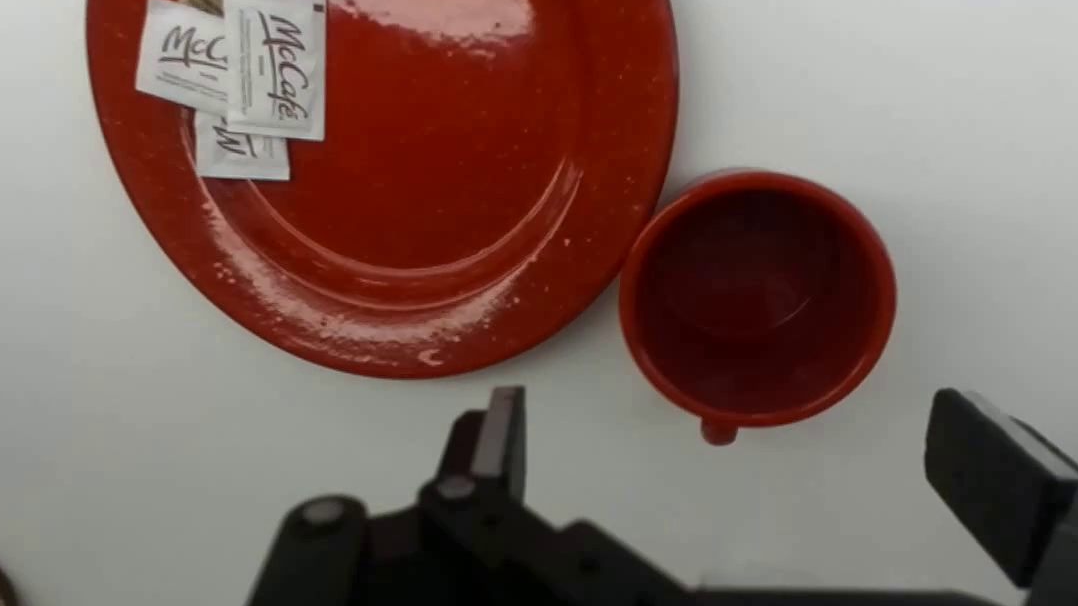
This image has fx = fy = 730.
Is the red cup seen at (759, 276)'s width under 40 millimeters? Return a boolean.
False
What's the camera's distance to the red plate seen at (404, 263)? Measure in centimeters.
Estimated at 35.2 centimeters.
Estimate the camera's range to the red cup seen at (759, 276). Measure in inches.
Close to 12.9 inches.
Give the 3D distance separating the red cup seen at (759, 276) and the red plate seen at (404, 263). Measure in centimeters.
About 16.7 centimeters, straight-line.
